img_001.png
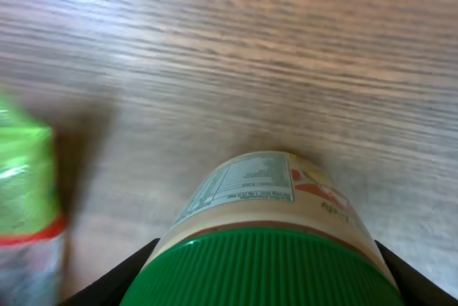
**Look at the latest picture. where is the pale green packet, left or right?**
left

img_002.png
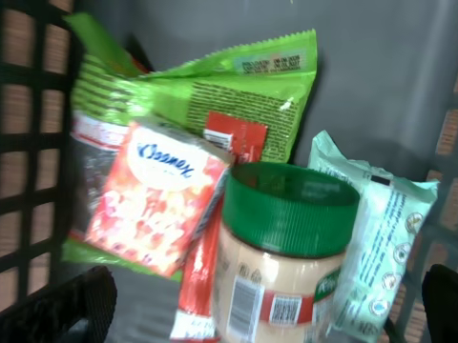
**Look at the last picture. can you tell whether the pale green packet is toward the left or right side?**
right

